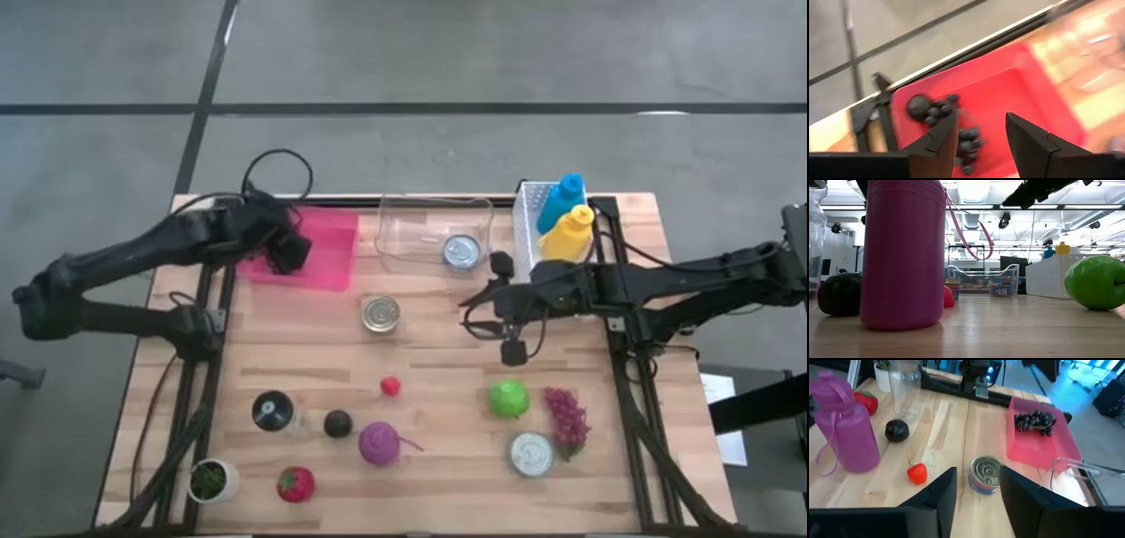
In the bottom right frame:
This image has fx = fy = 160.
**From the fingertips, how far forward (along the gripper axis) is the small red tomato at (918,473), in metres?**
0.196 m.

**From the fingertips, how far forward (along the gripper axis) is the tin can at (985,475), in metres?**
0.209 m.

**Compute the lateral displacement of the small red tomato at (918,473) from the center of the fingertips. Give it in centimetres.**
10.9 cm to the left.

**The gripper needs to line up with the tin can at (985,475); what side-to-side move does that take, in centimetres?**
3.0 cm to the right.

